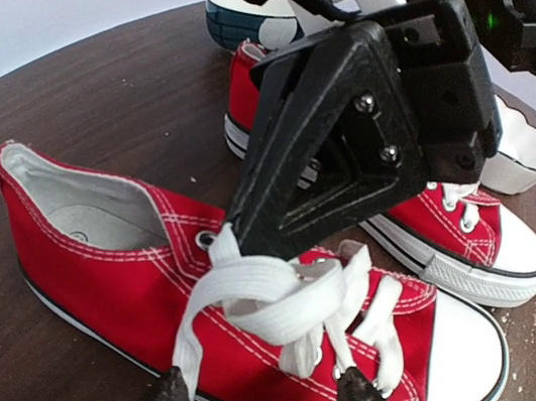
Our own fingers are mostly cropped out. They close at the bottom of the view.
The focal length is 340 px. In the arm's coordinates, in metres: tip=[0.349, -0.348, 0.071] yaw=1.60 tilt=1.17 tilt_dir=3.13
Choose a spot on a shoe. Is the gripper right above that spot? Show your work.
Shoe: pixel (448, 367)
Going straight down, the gripper lands at: (257, 395)
Error right in the picture ≈ 0.077 m
Error up in the picture ≈ 0.006 m
Picture right, in the arm's axes = (cos(yaw), sin(yaw)) = (cos(1.60), sin(1.60)) = (-0.029, 1.000)
Picture up, in the arm's axes = (-sin(yaw), cos(yaw)) = (-1.000, -0.029)
Move = error right · picture right + error up · picture up = 0.077 · (-0.029, 1.000) + 0.006 · (-1.000, -0.029) = (-0.008, 0.077) m
Target = tip + move = (0.349, -0.348) + (-0.008, 0.077) = (0.341, -0.271) m
Length of the move = √((-0.008)² + 0.077²) = 0.077 m
Lined up (within 0.02 m)? 0.077 ≥ 0.02, so no
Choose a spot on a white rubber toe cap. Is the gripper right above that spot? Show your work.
White rubber toe cap: pixel (468, 359)
Going straight down, the gripper lands at: (257, 395)
Error right in the picture ≈ 0.089 m
Error up in the picture ≈ 0.007 m
Picture right, in the arm's axes = (cos(yaw), sin(yaw)) = (cos(1.60), sin(1.60)) = (-0.029, 1.000)
Picture up, in the arm's axes = (-sin(yaw), cos(yaw)) = (-1.000, -0.029)
Move = error right · picture right + error up · picture up = 0.089 · (-0.029, 1.000) + 0.007 · (-1.000, -0.029) = (-0.010, 0.089) m
Target = tip + move = (0.349, -0.348) + (-0.010, 0.089) = (0.339, -0.259) m
Length of the move = √((-0.010)² + 0.089²) = 0.090 m
Lined up (within 0.02 m)? 0.090 ≥ 0.02, so no
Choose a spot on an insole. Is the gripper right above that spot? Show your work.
Insole: pixel (92, 226)
Going straight down, the gripper lands at: (257, 395)
Error right in the picture ≈ -0.086 m
Error up in the picture ≈ 0.078 m
Picture right, in the arm's axes = (cos(yaw), sin(yaw)) = (cos(1.60), sin(1.60)) = (-0.029, 1.000)
Picture up, in the arm's axes = (-sin(yaw), cos(yaw)) = (-1.000, -0.029)
Move = error right · picture right + error up · picture up = -0.086 · (-0.029, 1.000) + 0.078 · (-1.000, -0.029) = (-0.076, -0.088) m
Target = tip + move = (0.349, -0.348) + (-0.076, -0.088) = (0.273, -0.436) m
Length of the move = √((-0.076)² + (-0.088)²) = 0.116 m
Lined up (within 0.02 m)? 0.116 ≥ 0.02, so no
